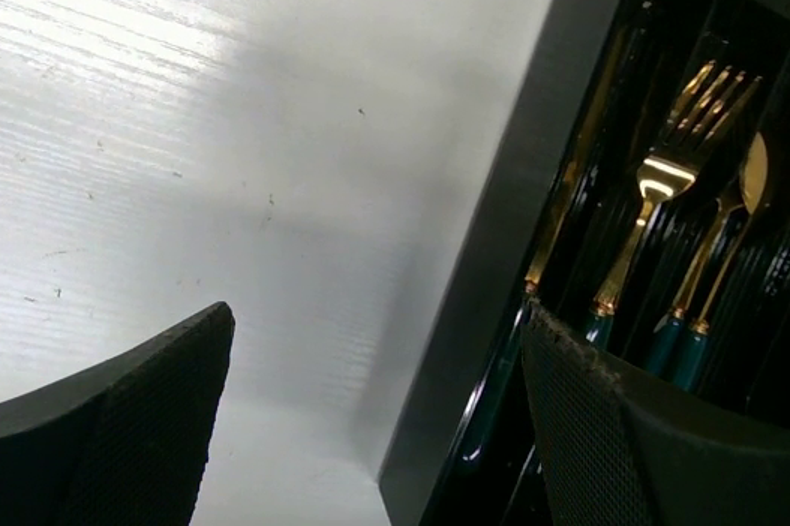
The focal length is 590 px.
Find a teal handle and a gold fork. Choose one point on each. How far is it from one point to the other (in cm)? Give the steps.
Teal handle: pixel (664, 337), depth ≈ 27.2 cm
Gold fork: pixel (712, 102), depth ≈ 21.8 cm
Difference in the image plane ≈ 9.6 cm
Depth difference = 27.2 - 21.8 = 5.4 cm
Straight-line distance = √(difference in the image plane² + depth difference²) = √(9.6² + 5.4²) = 11.0 cm
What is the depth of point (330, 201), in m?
0.233
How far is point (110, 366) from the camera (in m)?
0.101
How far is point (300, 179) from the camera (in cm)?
22.8
